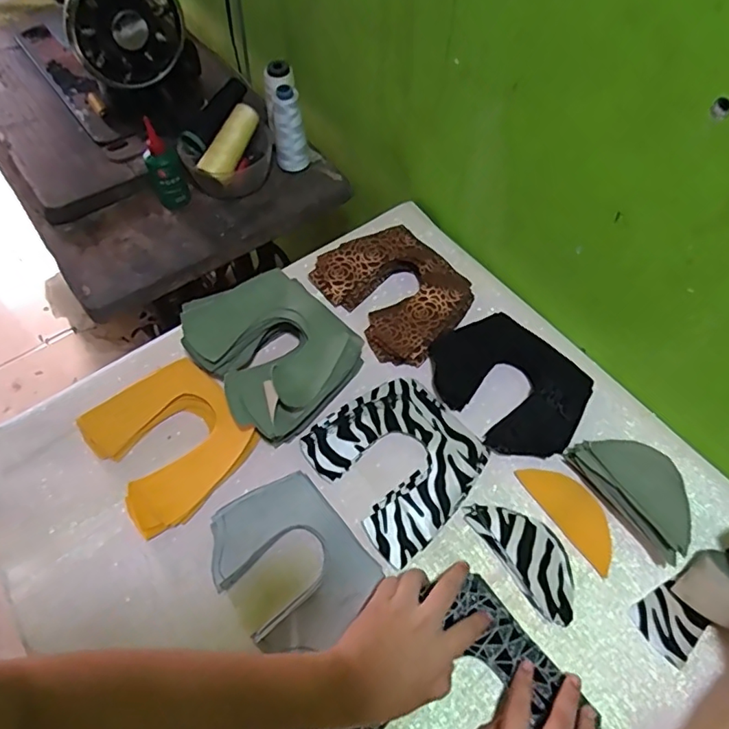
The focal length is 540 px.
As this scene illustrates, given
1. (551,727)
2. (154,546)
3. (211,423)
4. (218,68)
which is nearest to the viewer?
(551,727)

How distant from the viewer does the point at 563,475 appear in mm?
519

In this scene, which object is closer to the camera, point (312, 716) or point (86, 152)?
point (312, 716)

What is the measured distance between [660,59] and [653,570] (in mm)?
419

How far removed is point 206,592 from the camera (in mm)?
475

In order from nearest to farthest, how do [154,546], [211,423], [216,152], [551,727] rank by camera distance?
[551,727] < [154,546] < [211,423] < [216,152]

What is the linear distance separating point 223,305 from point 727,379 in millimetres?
486

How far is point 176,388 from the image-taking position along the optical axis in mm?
571

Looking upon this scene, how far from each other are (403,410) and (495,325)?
0.142 meters

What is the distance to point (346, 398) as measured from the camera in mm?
581

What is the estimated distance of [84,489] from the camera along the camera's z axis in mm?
532

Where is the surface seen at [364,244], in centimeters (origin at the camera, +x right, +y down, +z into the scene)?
(0.0, -14.5, 64.9)

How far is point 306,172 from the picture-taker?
769 mm

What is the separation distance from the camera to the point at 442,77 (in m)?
0.570

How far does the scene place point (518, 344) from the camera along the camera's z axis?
0.575 meters

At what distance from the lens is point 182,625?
46.3cm

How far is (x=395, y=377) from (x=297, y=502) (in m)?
0.169

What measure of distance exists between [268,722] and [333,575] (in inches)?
5.67

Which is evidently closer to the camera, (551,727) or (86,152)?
(551,727)

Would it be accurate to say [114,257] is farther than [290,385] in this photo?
Yes

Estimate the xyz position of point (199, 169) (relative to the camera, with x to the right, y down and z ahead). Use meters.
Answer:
(-0.213, -0.252, 0.693)

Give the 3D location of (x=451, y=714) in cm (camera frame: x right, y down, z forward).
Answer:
(6.9, 28.0, 43.0)

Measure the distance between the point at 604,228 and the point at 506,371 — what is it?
180mm
